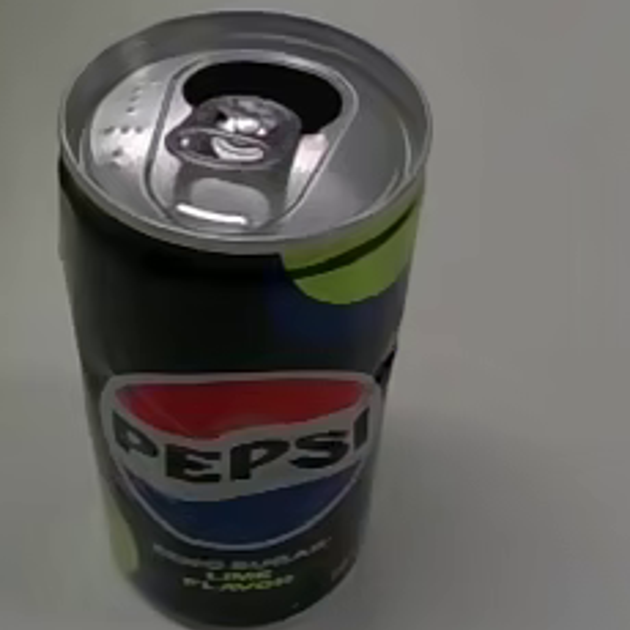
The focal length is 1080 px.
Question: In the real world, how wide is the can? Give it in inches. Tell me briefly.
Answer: About 1.8 inches.

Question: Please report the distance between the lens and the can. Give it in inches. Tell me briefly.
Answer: Maybe 5.2 inches.

